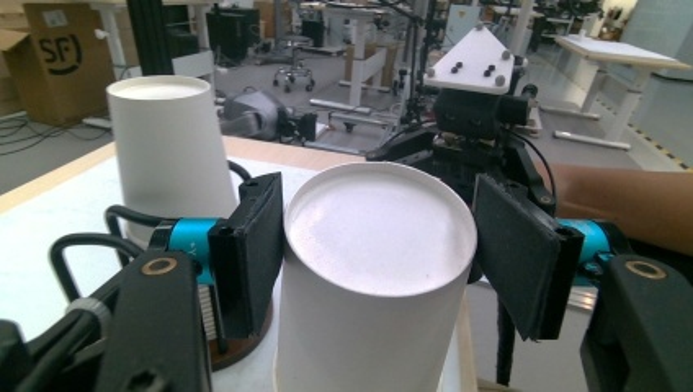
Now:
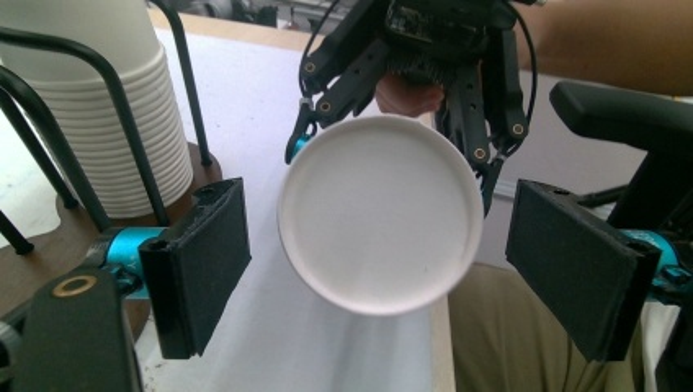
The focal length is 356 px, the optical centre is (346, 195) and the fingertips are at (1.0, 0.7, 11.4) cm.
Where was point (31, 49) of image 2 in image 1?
[146, 226]
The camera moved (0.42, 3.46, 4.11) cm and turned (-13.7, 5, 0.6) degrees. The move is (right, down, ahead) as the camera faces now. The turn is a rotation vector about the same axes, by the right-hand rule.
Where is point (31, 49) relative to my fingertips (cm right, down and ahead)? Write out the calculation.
Match in image 1: (146, 226)
Lens distortion: small
With the camera's turn undone = (146, 226) rotated by (13.7, -5, -0.6) degrees = (101, 142)
Parallax in y = 142 − 49 = 93 px
Pixels from centre = 142 − 195 = -53 px
Depth = (focal length × move down − pixels from centre × move ahead) ÷ parallax = (356 × 3.46 − (-53) × 4.11) ÷ 93 = (1231.76 − (-217.83)) ÷ 93 = 1449.59 ÷ 93 = 15.6 cm
Right of the camera = (x − centre x) × depth ÷ focal length = (31 − 346) × 15.6 ÷ 356 = -13.8 cm
Down from the camera = (y − centre y) × depth ÷ focal length = (49 − 195) × 15.6 ÷ 356 = -6.4 cm
Offset = (right, down, depth) − fingertips = (-13.8, -6.4, 15.6) − (1.0, 0.7, 11.4) = (-14.8, -7.1, 4.2) cm
Would the fingertips close on that exact spot? no
